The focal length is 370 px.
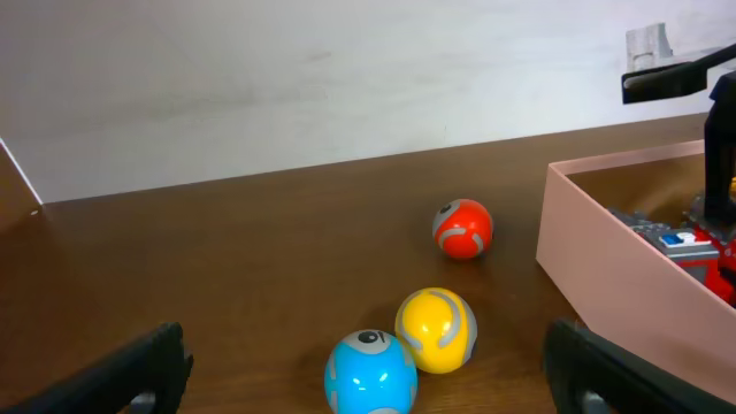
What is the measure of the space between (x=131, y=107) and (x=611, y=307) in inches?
25.72

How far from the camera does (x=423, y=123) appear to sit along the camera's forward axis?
60.0 centimetres

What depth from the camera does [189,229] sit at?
49.8 cm

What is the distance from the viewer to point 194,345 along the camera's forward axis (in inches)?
12.75

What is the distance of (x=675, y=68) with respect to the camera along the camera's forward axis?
0.247 m

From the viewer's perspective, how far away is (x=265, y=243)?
0.447 metres

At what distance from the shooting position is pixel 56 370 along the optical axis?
0.320 metres

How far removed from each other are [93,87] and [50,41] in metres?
0.073

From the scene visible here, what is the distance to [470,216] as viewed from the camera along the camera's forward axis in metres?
0.350

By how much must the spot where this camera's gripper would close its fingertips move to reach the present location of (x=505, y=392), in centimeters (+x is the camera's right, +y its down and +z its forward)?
(9.3, 9.2, 15.7)

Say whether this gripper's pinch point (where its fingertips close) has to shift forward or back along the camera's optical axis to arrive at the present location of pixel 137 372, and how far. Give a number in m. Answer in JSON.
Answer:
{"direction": "back", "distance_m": 0.020}

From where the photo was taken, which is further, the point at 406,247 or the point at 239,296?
the point at 406,247

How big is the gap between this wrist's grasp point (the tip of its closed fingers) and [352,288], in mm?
270

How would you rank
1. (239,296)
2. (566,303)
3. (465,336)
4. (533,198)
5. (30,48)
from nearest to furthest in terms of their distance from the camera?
(465,336), (566,303), (239,296), (533,198), (30,48)

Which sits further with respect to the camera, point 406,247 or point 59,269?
point 59,269

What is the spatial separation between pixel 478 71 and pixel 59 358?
60.9 centimetres

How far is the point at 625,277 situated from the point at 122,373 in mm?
265

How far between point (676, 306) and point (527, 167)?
0.350 m

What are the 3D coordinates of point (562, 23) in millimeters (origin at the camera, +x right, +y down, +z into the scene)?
(282, -269, 540)

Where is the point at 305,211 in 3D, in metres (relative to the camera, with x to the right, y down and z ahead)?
(-0.087, 0.004, 0.500)

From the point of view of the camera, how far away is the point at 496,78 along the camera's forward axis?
0.573m

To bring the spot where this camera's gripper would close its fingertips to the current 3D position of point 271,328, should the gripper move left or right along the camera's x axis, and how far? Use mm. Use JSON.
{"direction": "left", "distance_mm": 86}

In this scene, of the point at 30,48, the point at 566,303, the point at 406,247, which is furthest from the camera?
the point at 30,48

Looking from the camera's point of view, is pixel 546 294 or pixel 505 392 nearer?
pixel 505 392

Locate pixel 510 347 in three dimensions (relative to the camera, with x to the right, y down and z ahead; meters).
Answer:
(0.106, 0.106, 0.282)

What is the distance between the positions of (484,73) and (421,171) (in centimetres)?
18.3

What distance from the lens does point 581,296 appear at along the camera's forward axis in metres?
0.288
